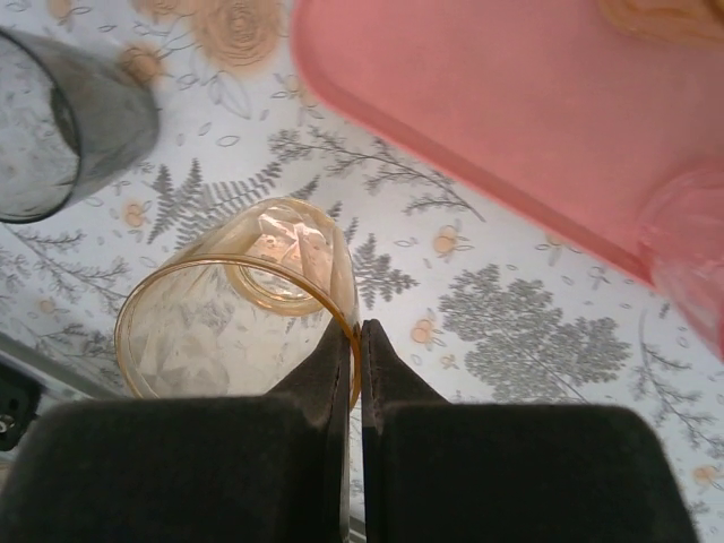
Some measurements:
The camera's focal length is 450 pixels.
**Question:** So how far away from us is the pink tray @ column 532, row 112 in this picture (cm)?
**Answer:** 21.6

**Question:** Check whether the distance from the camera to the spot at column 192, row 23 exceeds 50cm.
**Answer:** No.

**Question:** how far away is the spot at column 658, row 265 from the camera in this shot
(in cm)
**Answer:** 23.8

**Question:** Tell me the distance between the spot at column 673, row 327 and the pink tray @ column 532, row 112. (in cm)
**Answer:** 15.4

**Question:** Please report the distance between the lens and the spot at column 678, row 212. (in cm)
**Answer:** 22.7

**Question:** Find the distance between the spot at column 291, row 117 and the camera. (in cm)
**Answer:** 22.9

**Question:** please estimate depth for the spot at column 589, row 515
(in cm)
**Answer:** 3.0

